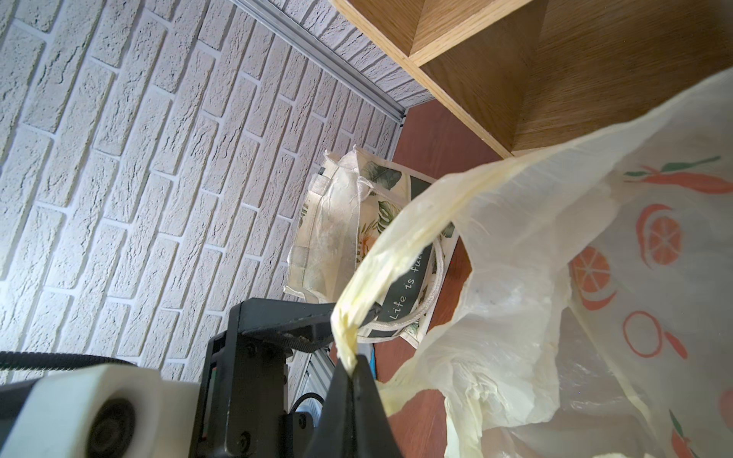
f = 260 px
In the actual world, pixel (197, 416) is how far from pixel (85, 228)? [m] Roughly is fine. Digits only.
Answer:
0.57
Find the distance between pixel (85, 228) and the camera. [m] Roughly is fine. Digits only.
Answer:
0.50
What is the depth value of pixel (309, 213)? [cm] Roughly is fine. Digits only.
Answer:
52
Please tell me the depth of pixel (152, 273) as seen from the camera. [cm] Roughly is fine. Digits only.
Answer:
56
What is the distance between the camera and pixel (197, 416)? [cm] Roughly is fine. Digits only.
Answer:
14
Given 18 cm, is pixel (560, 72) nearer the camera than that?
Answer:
No.
